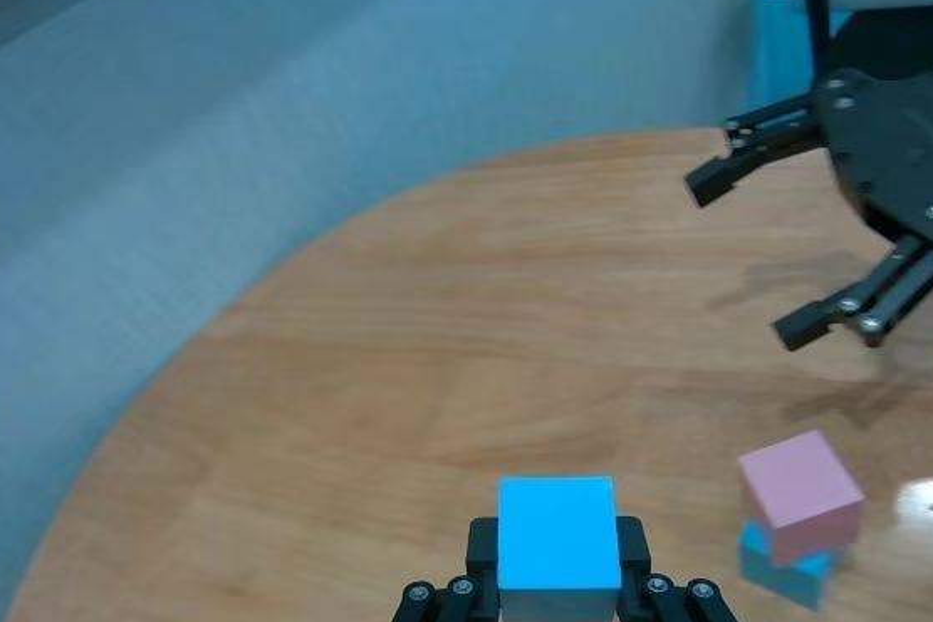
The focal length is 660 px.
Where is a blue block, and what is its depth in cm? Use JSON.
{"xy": [561, 572], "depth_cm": 14.9}
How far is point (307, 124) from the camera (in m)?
0.532
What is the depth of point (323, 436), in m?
0.387
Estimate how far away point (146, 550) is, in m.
0.369
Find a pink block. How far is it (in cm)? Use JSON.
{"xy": [802, 497], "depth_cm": 21.5}
